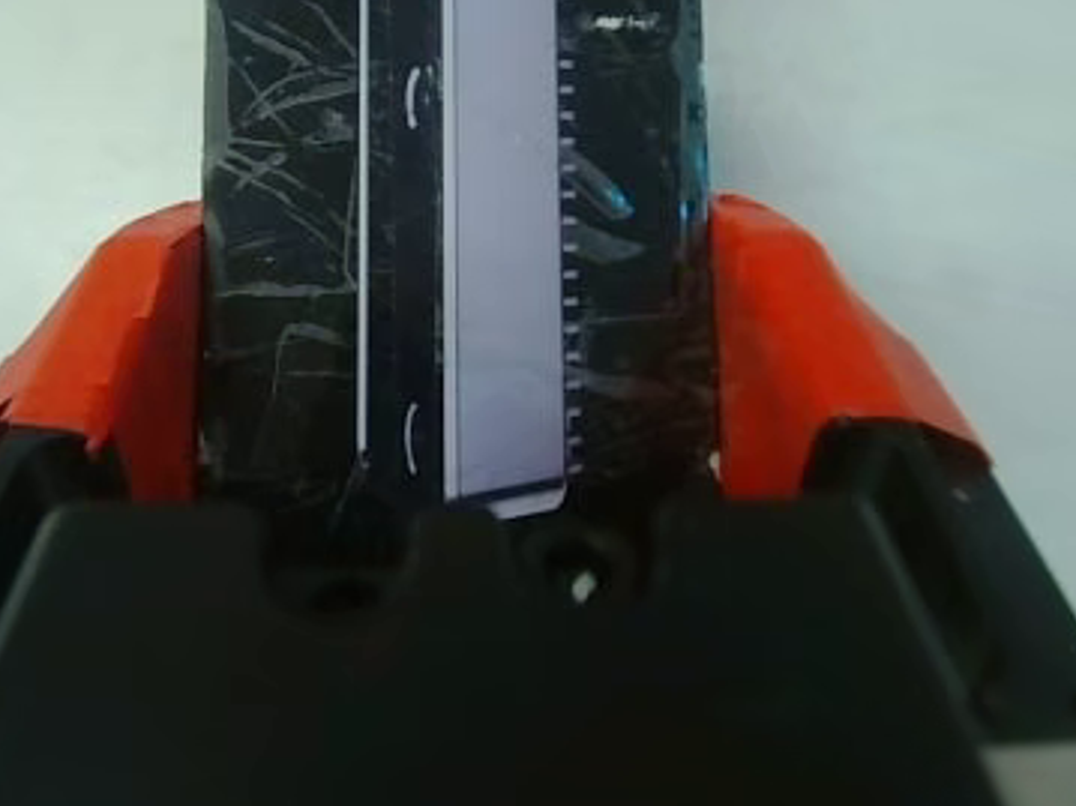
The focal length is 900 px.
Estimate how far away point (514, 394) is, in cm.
10.3
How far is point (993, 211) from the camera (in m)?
0.164
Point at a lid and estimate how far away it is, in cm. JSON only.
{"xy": [451, 91], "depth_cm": 10.8}
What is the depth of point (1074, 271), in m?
0.160
